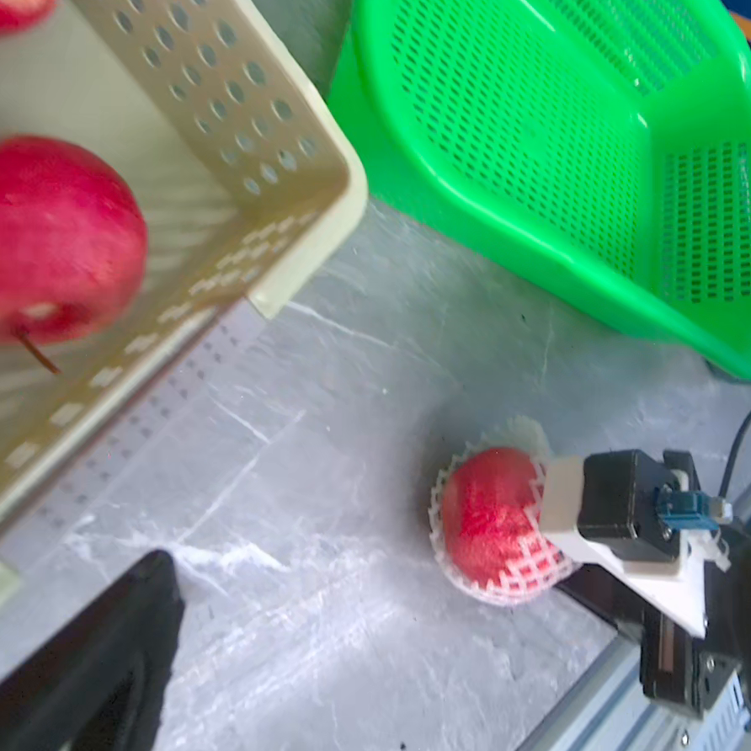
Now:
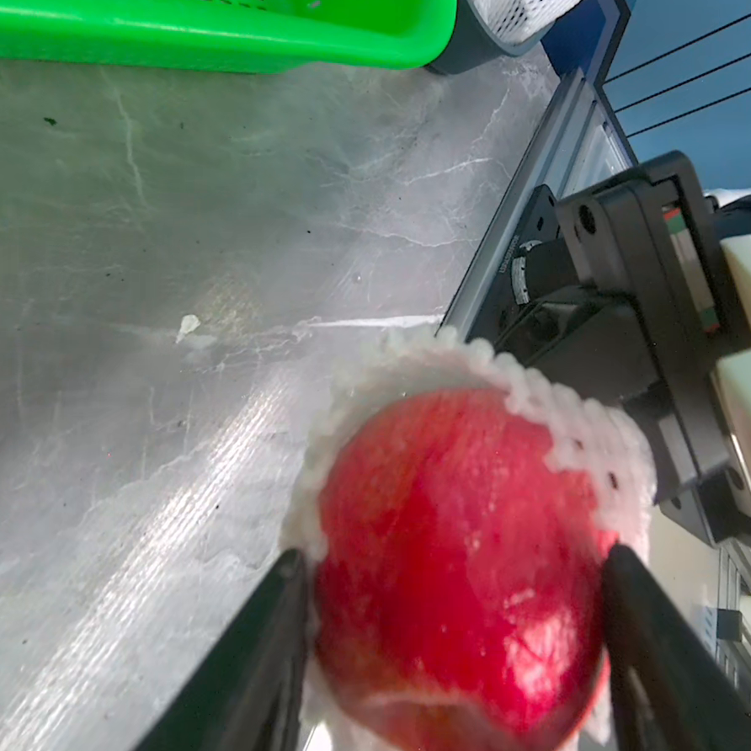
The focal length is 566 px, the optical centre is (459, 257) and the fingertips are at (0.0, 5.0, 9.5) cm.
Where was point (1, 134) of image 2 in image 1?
[504, 314]
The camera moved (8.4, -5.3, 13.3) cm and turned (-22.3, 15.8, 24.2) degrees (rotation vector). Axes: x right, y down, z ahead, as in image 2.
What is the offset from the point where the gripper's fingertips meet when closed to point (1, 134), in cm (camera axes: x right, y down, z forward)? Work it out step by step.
Match in image 1: (504, 314)
Lens distortion: small
Without the rotation = (504, 314) rotated by (22.3, -15.8, -24.2) degrees = (320, 103)
Shift in x = 320 − 1 = 319 px
Pixels from centre = 320 − 459 = -139 px
Depth = (focal length × move right − pixels from centre × move ahead) / shift = (566 × 8.4 − (-139) × 13.3) / 319 = (4754.4 − (-1848.7)) / 319 = 6603.1 / 319 = 20.7 cm
Right of the camera ≈ -16.7 cm
Down from the camera ≈ -4.2 cm
Offset = (right, down, depth) − fingertips = (-16.7, -4.2, 20.7) − (0.0, 5.0, 9.5) = (-16.7, -9.2, 11.2) cm
Between the fingers? no
